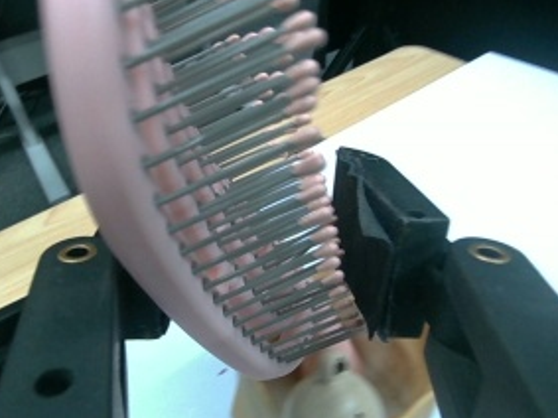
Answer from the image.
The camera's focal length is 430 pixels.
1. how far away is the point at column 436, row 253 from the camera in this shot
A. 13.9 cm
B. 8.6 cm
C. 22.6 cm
B. 8.6 cm
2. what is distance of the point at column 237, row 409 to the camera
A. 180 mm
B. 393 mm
A. 180 mm
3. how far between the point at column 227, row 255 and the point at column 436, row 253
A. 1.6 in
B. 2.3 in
A. 1.6 in
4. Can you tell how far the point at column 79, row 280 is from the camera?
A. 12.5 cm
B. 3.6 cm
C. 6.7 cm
C. 6.7 cm
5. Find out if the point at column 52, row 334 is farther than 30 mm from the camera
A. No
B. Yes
B. Yes
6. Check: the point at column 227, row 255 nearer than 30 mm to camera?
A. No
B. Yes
A. No
